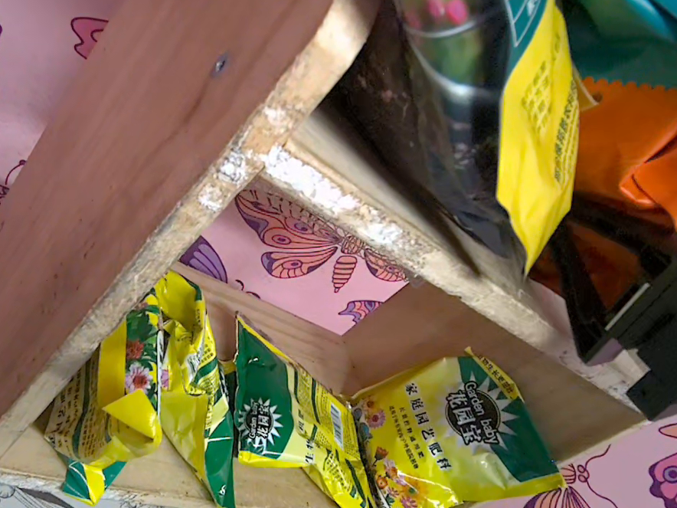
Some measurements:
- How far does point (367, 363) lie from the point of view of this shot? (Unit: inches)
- 22.0 in
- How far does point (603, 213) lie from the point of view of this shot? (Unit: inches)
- 10.1 in
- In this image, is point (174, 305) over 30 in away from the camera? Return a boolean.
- False
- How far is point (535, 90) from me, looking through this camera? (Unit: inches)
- 7.2 in
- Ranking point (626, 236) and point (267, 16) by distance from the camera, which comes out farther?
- Point (626, 236)
